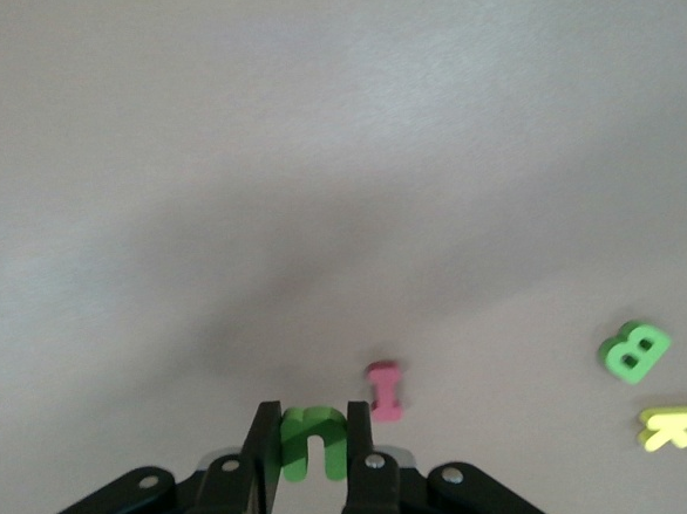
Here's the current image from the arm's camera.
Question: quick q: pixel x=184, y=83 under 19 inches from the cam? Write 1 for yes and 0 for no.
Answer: 1

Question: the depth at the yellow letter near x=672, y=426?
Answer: 9.6 inches

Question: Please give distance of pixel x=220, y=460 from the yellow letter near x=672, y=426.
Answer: 9.8 inches

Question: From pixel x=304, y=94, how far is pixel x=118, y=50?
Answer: 3.6 inches

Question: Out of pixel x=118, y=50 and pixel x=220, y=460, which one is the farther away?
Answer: pixel x=118, y=50

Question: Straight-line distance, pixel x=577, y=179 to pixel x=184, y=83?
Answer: 7.9 inches

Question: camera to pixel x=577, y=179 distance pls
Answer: 8.9 inches

